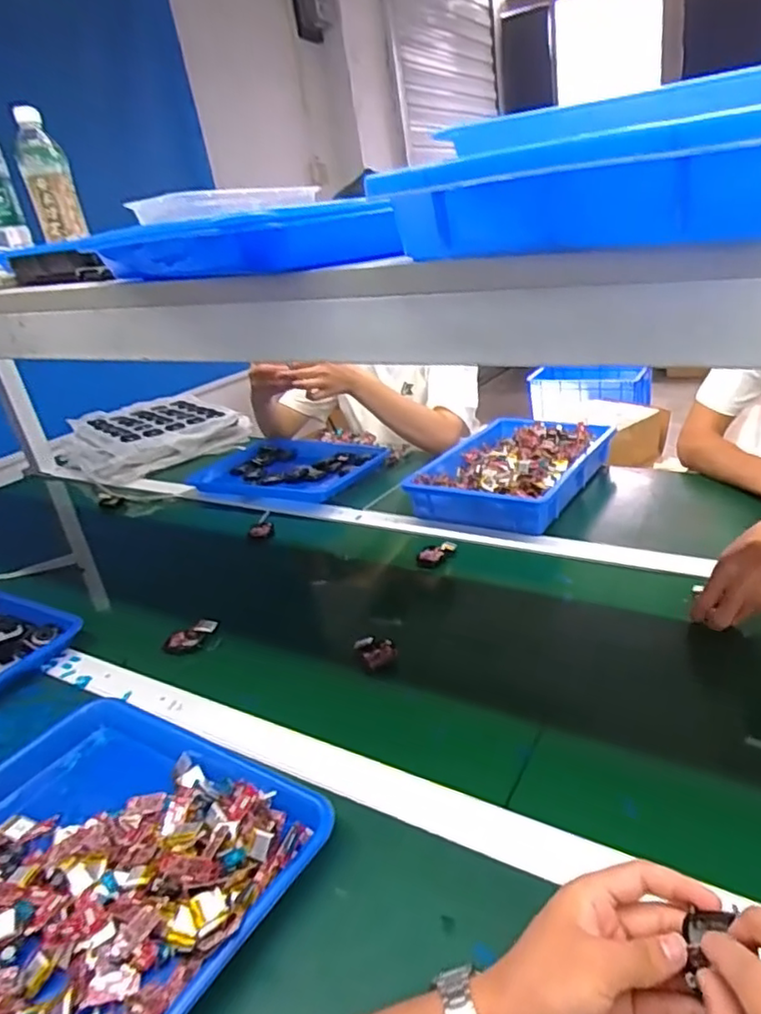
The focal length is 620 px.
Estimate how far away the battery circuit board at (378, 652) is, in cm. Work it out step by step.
Edges: (353, 652), (397, 652)
True span ~ 5.0 cm
Span in pixels = 397 - 353 = 44 px
Distance = focal length * true span / span in pixels = 620 * 5.0 / 44 = 70.5 cm
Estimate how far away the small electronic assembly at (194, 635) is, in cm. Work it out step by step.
Edges: (163, 650), (219, 623)
True span ~ 7.7 cm
Span in pixels = sqrt((219 - 163)**2 + (650 - 623)**2) = 62 px
Distance = focal length * true span / span in pixels = 620 * 7.7 / 62 = 77.0 cm
